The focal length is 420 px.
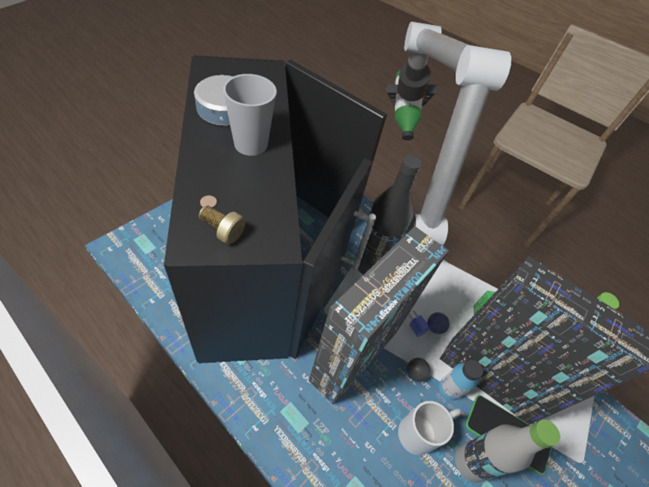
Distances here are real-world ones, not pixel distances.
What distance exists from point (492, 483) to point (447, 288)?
0.366m

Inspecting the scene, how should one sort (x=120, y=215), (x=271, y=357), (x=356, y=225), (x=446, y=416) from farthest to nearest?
1. (x=120, y=215)
2. (x=356, y=225)
3. (x=271, y=357)
4. (x=446, y=416)

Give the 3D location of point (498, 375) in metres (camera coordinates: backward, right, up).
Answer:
(-0.721, 0.298, -0.226)

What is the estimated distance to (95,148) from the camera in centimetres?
219.4

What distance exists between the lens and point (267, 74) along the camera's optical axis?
2.400 feet

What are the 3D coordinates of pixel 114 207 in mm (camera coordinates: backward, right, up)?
(-1990, -992, 171)

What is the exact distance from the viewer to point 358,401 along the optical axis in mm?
743

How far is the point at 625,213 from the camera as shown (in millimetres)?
2414

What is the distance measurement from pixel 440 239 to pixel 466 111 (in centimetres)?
24.0

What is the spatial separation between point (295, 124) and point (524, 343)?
1.877 ft

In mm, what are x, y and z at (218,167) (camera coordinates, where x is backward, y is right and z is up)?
(-589, -148, 106)

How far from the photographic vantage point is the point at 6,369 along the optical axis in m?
1.517

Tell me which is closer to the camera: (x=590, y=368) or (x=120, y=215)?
(x=590, y=368)

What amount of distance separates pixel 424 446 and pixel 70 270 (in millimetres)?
1673

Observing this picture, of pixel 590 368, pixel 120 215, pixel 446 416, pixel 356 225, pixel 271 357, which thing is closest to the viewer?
pixel 590 368

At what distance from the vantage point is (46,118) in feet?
7.456

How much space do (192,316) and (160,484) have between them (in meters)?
0.277

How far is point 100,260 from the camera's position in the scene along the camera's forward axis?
84.0 cm

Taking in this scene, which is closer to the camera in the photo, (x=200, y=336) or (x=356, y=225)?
(x=200, y=336)

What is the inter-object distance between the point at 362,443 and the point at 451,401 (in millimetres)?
184

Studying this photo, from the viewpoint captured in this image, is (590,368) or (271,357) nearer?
(590,368)

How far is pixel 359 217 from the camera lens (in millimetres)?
691

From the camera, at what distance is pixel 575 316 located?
548 mm
